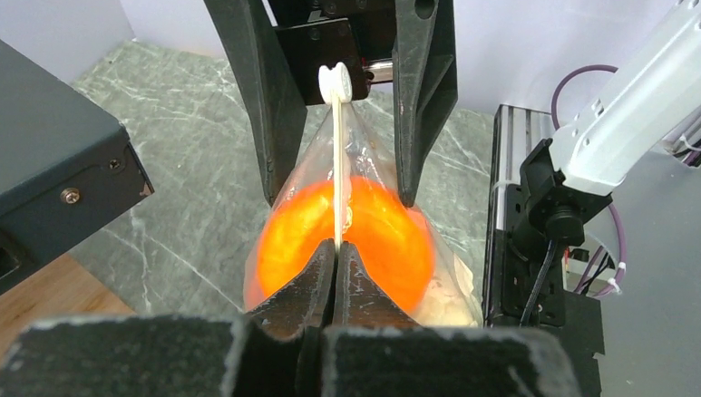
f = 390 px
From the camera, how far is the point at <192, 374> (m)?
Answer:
About 0.031 m from the camera.
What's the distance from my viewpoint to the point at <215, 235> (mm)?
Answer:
487 mm from the camera.
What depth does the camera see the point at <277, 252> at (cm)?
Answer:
The point at <277, 252> sits about 16.7 cm away.
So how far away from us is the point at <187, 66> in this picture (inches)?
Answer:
Its depth is about 27.9 in.
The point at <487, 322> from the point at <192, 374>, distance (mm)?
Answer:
Straight line: 454 mm.
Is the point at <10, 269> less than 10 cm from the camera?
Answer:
No
